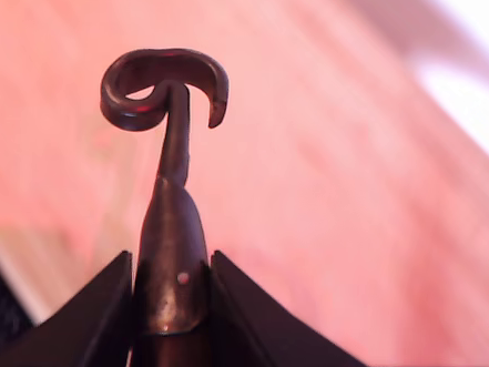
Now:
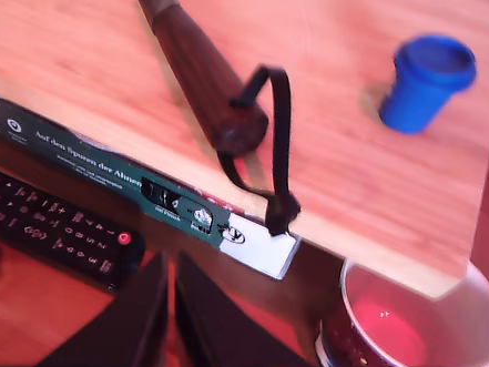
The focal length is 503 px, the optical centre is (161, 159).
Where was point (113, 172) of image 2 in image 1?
hidden
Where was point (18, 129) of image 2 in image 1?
hidden
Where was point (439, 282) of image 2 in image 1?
out of view
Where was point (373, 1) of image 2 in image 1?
[456, 268]
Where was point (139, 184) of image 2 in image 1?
hidden
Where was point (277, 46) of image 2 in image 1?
[322, 296]
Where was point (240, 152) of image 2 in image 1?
out of view
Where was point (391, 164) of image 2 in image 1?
out of view
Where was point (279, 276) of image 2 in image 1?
out of view
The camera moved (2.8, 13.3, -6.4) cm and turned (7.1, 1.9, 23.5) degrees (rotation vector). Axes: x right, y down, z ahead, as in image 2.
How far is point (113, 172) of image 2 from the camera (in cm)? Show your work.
Same point in image 1: hidden, so can't triangulate
Depth ≈ 37.6 cm
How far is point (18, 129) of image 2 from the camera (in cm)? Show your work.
Same point in image 1: hidden, so can't triangulate
Depth ≈ 40.4 cm
